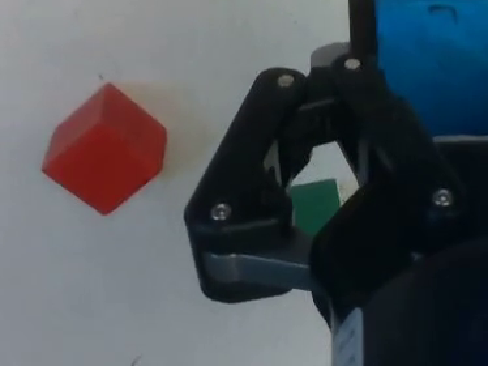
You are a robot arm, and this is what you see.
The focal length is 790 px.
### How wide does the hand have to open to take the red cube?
0.066 m

